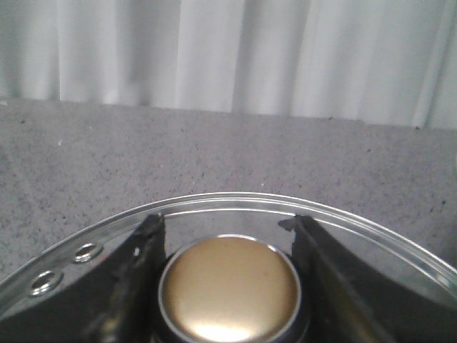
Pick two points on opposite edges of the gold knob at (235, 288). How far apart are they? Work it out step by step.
True size ≈ 3.8 cm
Opposite edges: (158, 288), (302, 288)
Size in pixels = 302 − 158 = 144 px
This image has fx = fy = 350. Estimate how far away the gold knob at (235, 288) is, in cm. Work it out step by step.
Distance = focal length × true size ÷ size in pixels = 350 × 3.8 ÷ 144 = 9.2 cm
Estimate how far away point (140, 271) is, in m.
0.085
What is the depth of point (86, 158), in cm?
41.1
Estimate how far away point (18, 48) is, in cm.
54.5
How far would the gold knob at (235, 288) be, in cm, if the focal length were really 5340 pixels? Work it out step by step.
Distance = focal length × true size ÷ size in pixels = 5340 × 3.8 ÷ 144 = 140.9 cm
